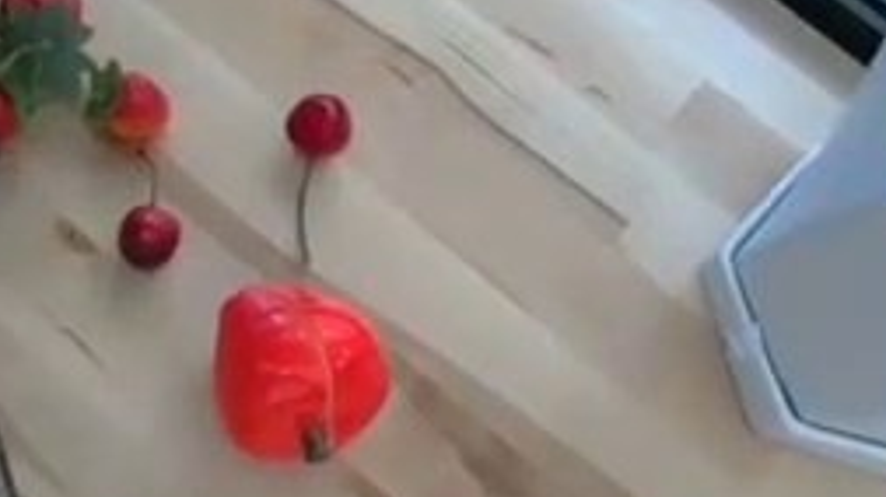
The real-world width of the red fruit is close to 58 mm.
